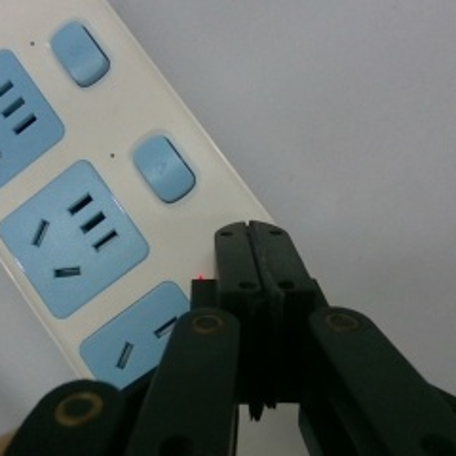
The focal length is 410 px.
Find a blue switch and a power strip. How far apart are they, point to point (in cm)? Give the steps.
Blue switch: at (78, 52), depth ≈ 11.7 cm
Power strip: at (97, 185), depth ≈ 11.5 cm
Difference in the image plane ≈ 3.9 cm
Depth difference = 11.7 - 11.5 = 0.2 cm
Distance = √(difference in the image plane² + depth difference²) = √(3.9² + 0.2²) = 3.9 cm
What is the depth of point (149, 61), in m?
0.12
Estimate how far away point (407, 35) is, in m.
0.14
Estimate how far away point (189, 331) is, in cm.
6.9
